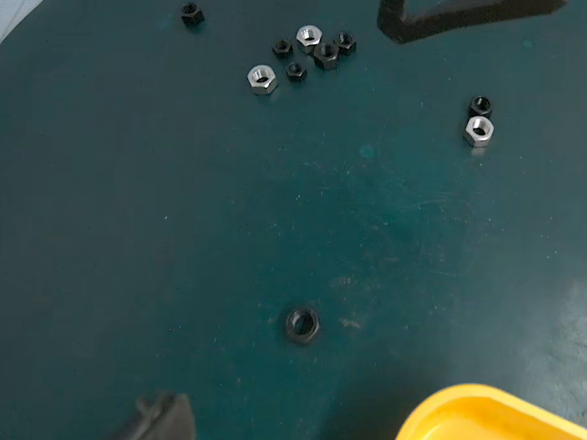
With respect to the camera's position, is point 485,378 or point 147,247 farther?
point 147,247

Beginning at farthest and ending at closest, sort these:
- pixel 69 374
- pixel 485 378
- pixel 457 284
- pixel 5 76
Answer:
pixel 5 76
pixel 69 374
pixel 457 284
pixel 485 378

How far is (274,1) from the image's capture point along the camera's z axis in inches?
17.72

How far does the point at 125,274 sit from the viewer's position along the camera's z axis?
1.199 feet

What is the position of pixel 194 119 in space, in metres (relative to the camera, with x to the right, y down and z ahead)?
(-0.084, -0.086, 0.409)

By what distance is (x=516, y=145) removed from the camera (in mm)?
348

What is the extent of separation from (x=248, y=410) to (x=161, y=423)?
232 millimetres

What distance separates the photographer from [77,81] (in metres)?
0.44

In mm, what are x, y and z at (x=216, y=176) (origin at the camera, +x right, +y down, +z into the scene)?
(-60, -37, 384)

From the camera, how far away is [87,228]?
385 millimetres

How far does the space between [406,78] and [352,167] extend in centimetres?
10.5

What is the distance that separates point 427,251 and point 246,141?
0.594 ft

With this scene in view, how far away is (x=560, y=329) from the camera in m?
0.29

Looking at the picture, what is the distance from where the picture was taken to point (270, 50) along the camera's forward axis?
427 mm

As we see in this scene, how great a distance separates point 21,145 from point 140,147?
0.328 ft

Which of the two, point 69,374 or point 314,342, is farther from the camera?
point 69,374

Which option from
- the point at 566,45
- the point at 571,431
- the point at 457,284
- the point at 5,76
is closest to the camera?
the point at 571,431

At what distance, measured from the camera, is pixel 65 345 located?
354 mm

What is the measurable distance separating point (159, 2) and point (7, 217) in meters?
0.23

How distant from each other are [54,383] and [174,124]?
20.1cm

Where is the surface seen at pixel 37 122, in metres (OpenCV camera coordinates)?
(-0.216, -0.083, 0.433)

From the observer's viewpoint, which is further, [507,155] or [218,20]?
[218,20]

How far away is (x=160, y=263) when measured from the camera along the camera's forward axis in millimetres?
364
